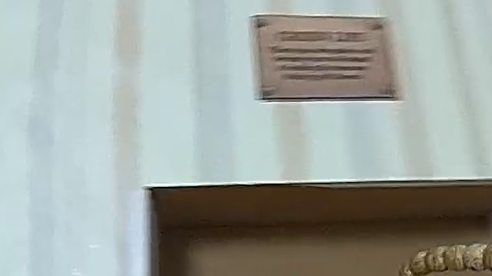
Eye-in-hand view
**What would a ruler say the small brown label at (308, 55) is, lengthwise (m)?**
Measured end to end, the small brown label at (308, 55) is approximately 0.074 m.

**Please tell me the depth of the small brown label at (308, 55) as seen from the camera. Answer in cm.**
The small brown label at (308, 55) sits 29.2 cm from the camera.

